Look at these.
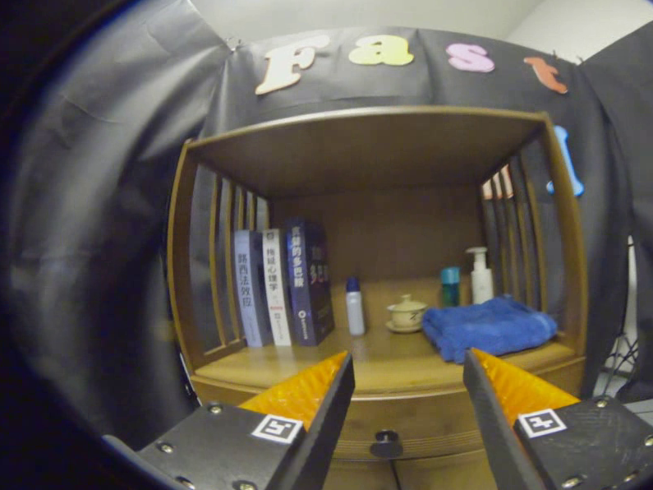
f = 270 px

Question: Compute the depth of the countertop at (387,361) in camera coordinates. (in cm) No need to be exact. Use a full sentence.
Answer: The photo places the countertop at (387,361) at a depth of 36cm.

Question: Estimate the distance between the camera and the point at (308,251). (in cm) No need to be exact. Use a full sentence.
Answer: The distance between the lens and the point at (308,251) is 52cm.

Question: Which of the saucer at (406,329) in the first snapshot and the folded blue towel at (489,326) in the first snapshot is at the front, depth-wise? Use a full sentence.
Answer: Out of the saucer at (406,329) in the first snapshot and the folded blue towel at (489,326) in the first snapshot, closest to the camera is the folded blue towel.

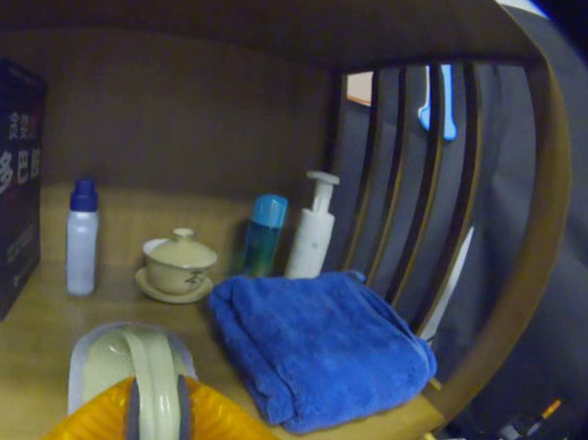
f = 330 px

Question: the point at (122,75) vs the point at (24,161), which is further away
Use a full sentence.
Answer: From the camera's viewpoint, the farther of the point at (122,75) and the point at (24,161) is the point at (122,75).

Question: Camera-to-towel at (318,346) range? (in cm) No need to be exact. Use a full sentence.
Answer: By my estimate, the towel at (318,346) is 23cm from the camera.

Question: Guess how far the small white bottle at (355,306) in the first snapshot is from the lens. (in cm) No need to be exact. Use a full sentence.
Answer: The small white bottle at (355,306) in the first snapshot is at a depth of 53cm.

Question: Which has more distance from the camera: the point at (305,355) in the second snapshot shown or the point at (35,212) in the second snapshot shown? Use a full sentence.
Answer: Ranking the point at (35,212) in the second snapshot shown and the point at (305,355) in the second snapshot shown by depth, the farther comes out as the point at (35,212) in the second snapshot shown.

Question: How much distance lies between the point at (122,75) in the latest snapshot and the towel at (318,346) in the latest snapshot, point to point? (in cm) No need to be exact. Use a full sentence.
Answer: Measured point to point, the point at (122,75) in the latest snapshot and the towel at (318,346) in the latest snapshot are 39cm apart.

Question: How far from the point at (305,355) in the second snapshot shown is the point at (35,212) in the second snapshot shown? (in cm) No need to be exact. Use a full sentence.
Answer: The Euclidean distance from the point at (35,212) in the second snapshot shown to the point at (305,355) in the second snapshot shown measures 34cm.

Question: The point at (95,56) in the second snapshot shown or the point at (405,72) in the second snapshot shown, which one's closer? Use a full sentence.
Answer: Between the point at (405,72) in the second snapshot shown and the point at (95,56) in the second snapshot shown, the one closer to the camera is the point at (95,56) in the second snapshot shown.

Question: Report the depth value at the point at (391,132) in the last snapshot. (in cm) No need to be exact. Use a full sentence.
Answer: Along the camera's viewing axis, the point at (391,132) in the last snapshot is 39cm out.

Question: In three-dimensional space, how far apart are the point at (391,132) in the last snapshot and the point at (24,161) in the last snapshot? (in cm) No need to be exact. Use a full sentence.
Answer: The direct distance between the point at (391,132) in the last snapshot and the point at (24,161) in the last snapshot works out to 42cm.

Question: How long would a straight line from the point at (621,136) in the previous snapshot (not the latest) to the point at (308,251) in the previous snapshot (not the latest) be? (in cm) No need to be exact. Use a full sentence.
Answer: distance from the point at (621,136) in the previous snapshot (not the latest) to the point at (308,251) in the previous snapshot (not the latest) is roughly 128cm

